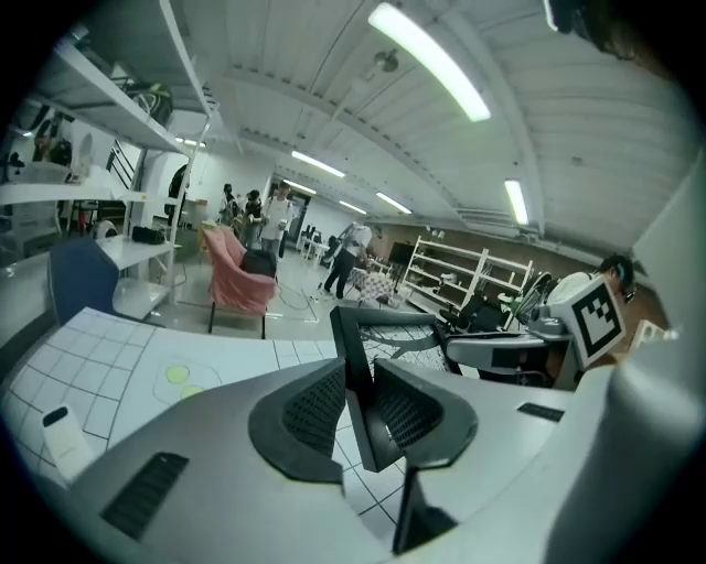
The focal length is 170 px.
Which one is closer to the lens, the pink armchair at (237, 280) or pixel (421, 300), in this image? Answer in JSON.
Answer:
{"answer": "pink armchair at (237, 280)"}
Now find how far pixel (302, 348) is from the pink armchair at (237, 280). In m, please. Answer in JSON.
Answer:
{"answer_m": 1.12}
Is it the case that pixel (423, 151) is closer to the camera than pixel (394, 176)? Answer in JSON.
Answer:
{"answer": true}
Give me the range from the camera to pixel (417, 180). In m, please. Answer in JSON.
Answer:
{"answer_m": 3.16}
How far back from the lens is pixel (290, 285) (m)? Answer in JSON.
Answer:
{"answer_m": 3.04}
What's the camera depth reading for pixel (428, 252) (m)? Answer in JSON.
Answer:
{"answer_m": 4.60}
